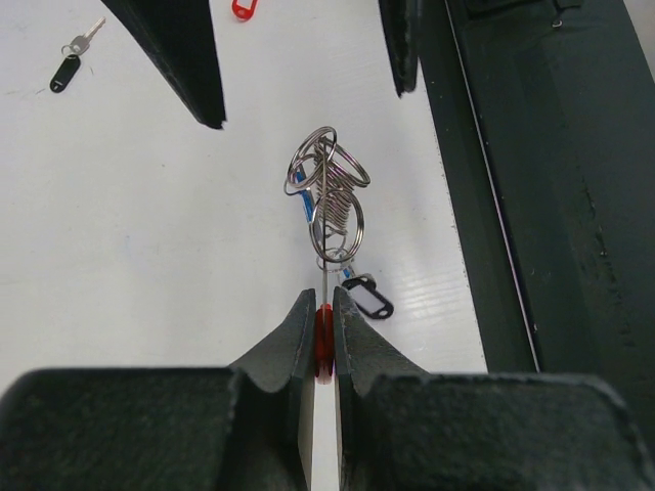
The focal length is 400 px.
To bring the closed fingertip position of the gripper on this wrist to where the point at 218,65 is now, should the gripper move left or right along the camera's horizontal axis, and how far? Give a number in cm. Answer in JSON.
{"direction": "left", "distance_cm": 4.0}

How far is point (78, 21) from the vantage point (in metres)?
0.461

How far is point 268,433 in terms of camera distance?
5.2 cm

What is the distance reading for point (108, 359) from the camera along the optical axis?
14.13 inches

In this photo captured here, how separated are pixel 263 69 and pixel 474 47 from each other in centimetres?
19.6

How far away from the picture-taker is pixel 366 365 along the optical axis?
8.0 cm

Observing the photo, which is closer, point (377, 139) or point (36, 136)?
point (377, 139)

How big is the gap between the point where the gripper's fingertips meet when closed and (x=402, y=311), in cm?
17.7

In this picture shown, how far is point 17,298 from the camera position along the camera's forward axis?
1.296 ft

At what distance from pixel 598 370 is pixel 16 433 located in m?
0.328

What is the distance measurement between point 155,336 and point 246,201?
0.475ft

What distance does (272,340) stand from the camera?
9.6 cm

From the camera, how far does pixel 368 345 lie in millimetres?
92

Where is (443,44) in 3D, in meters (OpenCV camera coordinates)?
(0.103, -0.188, 0.361)

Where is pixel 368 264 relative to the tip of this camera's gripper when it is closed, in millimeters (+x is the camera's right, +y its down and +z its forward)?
(33, -7, 178)

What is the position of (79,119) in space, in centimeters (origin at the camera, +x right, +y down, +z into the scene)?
(-27.0, -14.3, 42.9)

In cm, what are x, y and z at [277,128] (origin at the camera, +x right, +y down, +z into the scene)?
(-4.8, -11.5, 37.3)

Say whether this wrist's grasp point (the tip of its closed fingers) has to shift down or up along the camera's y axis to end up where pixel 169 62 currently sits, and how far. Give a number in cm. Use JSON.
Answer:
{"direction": "up", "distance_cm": 7.9}

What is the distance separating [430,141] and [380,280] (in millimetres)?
126

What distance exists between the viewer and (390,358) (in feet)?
0.278

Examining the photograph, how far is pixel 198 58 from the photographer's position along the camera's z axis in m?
0.138

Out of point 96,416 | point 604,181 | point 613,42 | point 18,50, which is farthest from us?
point 18,50

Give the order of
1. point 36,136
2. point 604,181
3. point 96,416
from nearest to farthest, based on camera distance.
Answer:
1. point 96,416
2. point 604,181
3. point 36,136

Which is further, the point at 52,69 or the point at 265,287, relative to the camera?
the point at 52,69

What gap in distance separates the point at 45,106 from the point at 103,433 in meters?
0.540

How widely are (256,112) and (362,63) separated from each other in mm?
109

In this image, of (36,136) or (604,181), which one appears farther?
(36,136)
